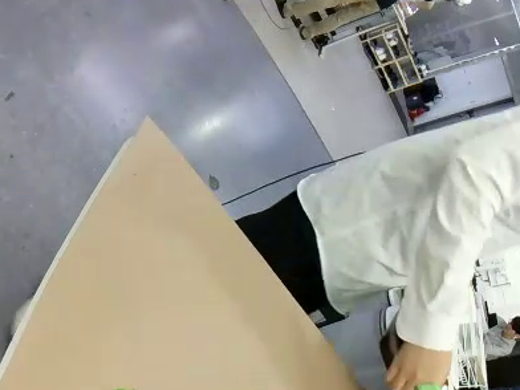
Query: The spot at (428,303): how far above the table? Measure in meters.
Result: 0.197m
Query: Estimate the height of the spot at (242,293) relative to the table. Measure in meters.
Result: 0.000m
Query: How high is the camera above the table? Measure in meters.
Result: 0.332m
